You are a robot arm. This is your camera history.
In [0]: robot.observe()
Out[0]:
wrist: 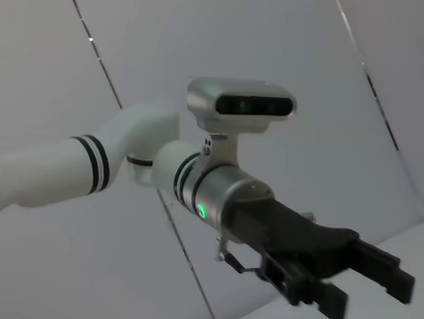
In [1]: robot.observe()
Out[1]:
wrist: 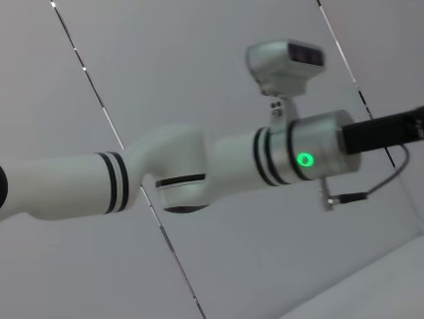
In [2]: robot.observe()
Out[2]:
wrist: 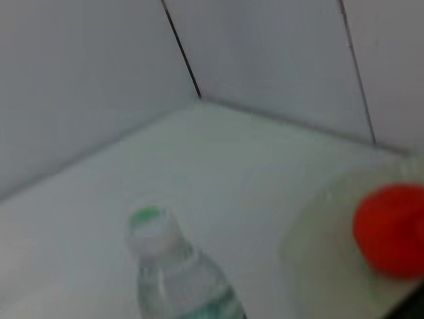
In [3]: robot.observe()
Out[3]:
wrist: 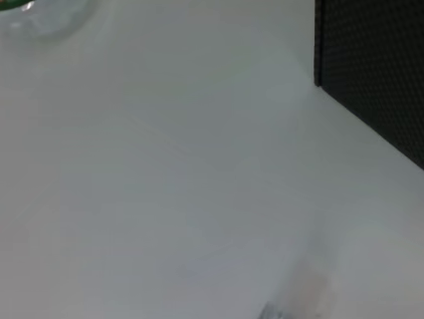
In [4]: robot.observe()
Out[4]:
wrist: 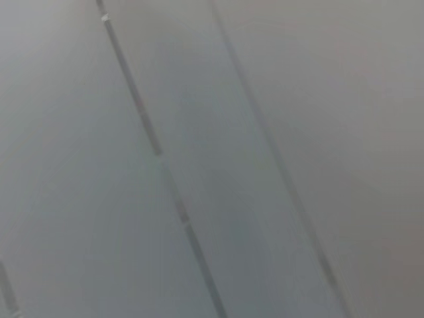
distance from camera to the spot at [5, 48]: 42.4 cm
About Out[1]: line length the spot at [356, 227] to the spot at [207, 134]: 30.1 cm
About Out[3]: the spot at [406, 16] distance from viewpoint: 14.0 cm
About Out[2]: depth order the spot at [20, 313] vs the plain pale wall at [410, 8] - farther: The spot at [20, 313]
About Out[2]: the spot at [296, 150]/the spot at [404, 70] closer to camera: The spot at [404, 70]
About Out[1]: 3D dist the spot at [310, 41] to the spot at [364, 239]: 35.1 cm
